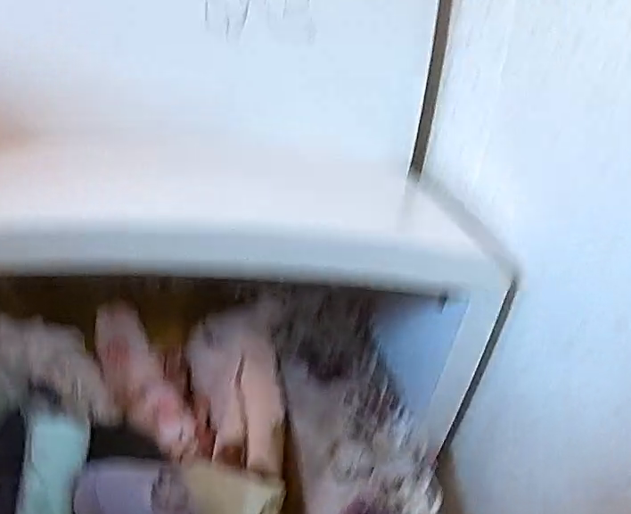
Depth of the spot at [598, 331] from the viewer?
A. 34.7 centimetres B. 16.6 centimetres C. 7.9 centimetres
A.
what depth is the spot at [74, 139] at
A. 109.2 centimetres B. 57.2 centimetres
B.
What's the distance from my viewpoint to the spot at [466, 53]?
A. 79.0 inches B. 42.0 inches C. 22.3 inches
C.
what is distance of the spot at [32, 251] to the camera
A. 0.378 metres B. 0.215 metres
A.
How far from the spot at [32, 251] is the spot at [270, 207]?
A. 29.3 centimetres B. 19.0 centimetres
B.
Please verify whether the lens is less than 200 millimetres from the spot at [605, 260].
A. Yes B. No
B.
